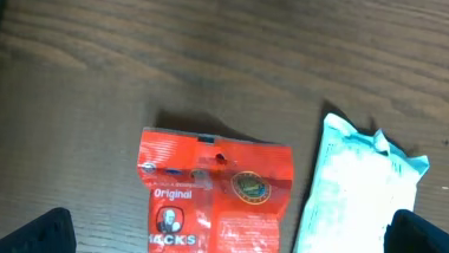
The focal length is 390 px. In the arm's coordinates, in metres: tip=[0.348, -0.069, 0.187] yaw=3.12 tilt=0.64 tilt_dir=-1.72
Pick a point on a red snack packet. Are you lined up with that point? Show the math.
Red snack packet: at (218, 179)
Spot straight below the gripper: (201, 189)
Gap right in the image ≈ 0.011 m
Gap up in the image ≈ 0.006 m
Image right, in the arm's axes = (cos(yaw), sin(yaw)) = (cos(3.12), sin(3.12)) = (-1.000, 0.022)
Image up, in the arm's axes = (-sin(yaw), cos(yaw)) = (-0.022, -1.000)
Move = gap right * image right + gap up * image up = 0.011 * (-1.000, 0.022) + 0.006 * (-0.022, -1.000) = (-0.011, -0.006) m
Target = tip + move = (0.348, -0.069) + (-0.011, -0.006) = (0.337, -0.075) m
Distance to move = sqrt((-0.011)^2 + (-0.006)^2) = 0.013 m
Lined up (within 0.02 m)? 0.013 < 0.02, so yes
